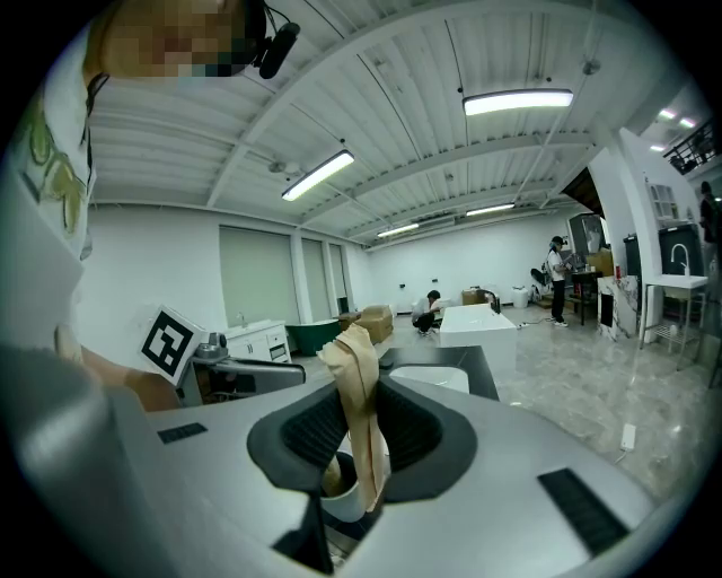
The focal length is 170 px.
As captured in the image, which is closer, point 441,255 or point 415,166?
point 415,166

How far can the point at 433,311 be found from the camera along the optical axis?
134.17 inches

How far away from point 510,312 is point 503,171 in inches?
136.84

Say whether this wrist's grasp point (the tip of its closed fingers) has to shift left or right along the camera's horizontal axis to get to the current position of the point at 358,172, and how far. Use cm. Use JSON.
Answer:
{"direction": "left", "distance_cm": 10.7}

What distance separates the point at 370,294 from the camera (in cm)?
580.5

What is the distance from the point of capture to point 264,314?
3.172 m

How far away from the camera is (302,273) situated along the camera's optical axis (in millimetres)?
3974

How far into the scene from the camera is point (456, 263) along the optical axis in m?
4.879

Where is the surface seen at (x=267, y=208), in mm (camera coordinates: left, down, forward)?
(1985, -1729, 3002)

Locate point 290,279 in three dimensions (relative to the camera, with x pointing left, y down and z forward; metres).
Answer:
(1.750, -0.312, 3.804)

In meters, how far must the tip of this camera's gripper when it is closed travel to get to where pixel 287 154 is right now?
2.780

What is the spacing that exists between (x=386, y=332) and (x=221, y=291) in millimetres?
3449

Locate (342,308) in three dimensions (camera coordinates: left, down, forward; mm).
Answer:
(677, 483, 5054)

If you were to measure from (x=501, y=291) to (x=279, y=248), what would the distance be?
623.8 centimetres

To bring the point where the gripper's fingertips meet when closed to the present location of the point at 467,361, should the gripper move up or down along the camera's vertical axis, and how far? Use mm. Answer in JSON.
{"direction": "down", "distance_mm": 238}

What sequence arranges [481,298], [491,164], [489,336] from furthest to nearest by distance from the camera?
1. [481,298]
2. [491,164]
3. [489,336]

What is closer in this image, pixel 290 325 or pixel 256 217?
pixel 256 217

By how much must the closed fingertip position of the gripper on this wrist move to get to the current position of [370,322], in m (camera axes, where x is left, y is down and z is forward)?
(-0.130, 0.593, 3.565)

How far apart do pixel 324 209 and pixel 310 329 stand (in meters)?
2.531

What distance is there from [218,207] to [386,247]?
4.649 metres

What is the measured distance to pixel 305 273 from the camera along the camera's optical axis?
4027mm

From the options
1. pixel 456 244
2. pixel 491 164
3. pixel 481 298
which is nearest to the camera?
pixel 491 164

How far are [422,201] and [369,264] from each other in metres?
2.707

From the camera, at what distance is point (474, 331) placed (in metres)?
1.527

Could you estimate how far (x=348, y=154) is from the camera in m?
1.655

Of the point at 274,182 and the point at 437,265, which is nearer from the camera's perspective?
the point at 274,182

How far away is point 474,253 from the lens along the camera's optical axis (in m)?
4.588
